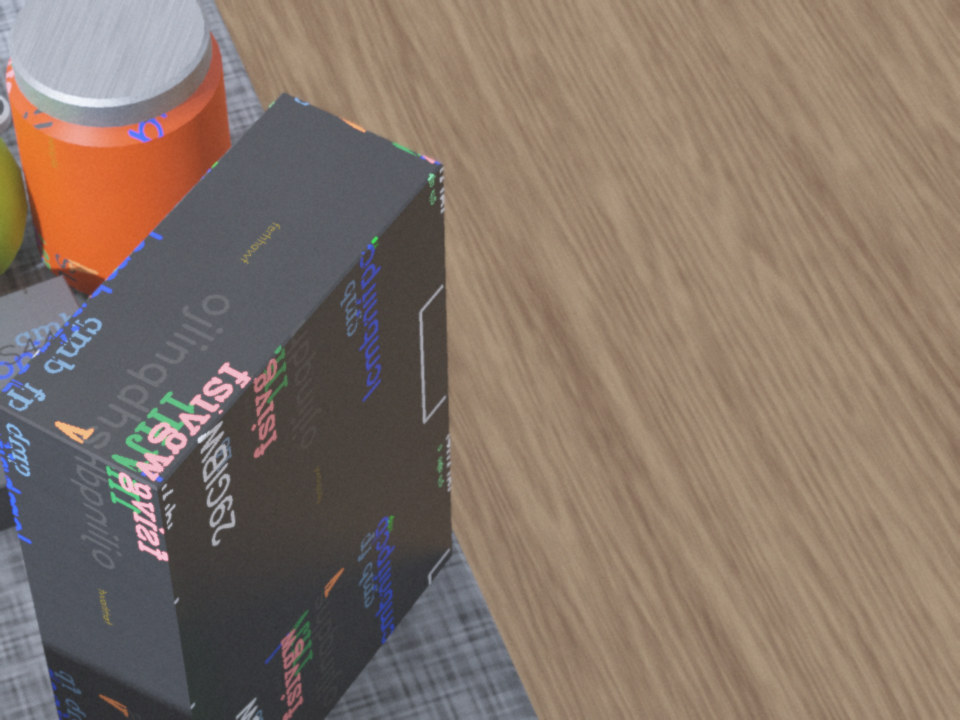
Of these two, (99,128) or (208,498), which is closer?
(208,498)

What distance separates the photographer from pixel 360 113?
225.8 cm

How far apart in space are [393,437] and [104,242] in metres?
0.20

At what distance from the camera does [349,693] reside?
1.03m

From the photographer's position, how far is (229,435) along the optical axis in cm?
85.1

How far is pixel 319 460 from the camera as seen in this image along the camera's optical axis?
3.014 feet

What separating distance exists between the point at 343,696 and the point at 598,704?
891 mm

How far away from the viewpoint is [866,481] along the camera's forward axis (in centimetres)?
202.2

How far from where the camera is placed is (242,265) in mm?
878

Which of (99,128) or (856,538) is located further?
(856,538)

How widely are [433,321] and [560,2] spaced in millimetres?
1413

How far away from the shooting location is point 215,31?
124.9 centimetres

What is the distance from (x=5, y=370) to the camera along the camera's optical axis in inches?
43.04

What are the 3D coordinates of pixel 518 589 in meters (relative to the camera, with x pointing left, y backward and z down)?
(-0.026, -1.964, 0.157)

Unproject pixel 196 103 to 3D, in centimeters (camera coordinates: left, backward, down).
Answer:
(10.7, -108.6, -9.7)

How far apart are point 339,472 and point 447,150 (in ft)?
4.29

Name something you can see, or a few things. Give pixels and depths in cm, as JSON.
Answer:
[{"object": "jar", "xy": [112, 122], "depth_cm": 106.9}]

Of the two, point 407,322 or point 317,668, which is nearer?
point 407,322
